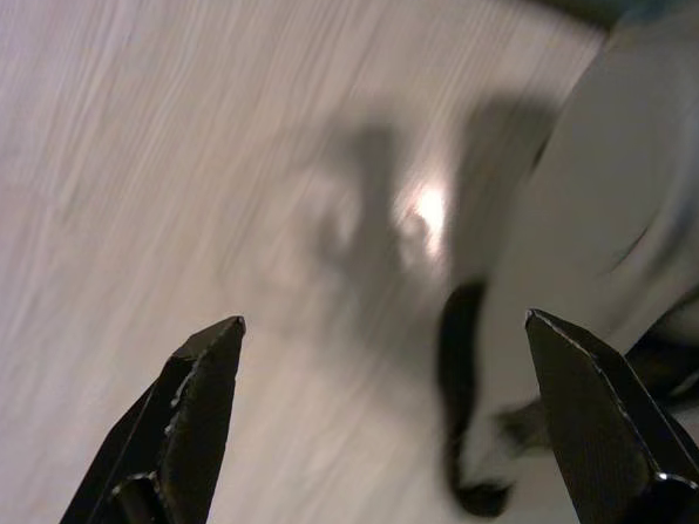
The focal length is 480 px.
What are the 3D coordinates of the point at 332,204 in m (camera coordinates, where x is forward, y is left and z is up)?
(0.436, 0.016, 0.053)

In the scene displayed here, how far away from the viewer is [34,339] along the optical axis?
454 millimetres

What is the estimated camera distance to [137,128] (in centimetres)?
44.0

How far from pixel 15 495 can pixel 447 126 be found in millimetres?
533

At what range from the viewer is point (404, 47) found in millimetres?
410

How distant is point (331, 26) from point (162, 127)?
0.179 m

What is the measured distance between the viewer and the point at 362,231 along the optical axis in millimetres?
437

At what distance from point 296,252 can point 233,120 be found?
133 mm

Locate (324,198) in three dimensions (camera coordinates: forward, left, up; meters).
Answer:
(0.436, 0.024, 0.058)

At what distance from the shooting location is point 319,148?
16.95 inches

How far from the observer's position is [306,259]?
0.441 m

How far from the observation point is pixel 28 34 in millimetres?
441

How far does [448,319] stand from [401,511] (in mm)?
182

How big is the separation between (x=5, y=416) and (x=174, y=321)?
0.184 m

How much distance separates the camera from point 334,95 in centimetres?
42.3

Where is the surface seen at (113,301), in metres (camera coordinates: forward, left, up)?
(0.455, 0.226, -0.038)

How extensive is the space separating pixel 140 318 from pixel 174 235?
3.40 inches

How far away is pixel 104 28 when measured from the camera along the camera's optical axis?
0.433 metres
